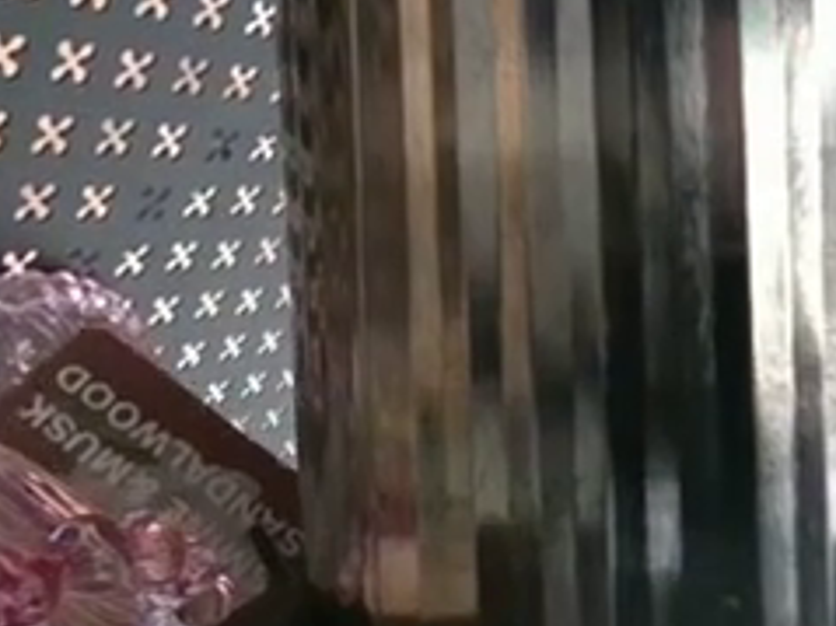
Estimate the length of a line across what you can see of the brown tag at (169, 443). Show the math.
True size ≈ 1.7 cm
Endpoints: (126, 512), (197, 399)
Apparent size = √((197 − 126)² + (512 − 399)²) = 133 px
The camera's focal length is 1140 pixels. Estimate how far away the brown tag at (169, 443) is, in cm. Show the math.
Distance = focal length × true size ÷ apparent size = 1140 × 1.7 ÷ 133 = 14.6 cm
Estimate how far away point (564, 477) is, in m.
0.081
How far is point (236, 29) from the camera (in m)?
0.173
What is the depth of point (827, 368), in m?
0.079
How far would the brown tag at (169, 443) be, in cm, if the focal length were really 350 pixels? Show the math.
Distance = focal length × true size ÷ apparent size = 350 × 1.7 ÷ 133 = 4.5 cm
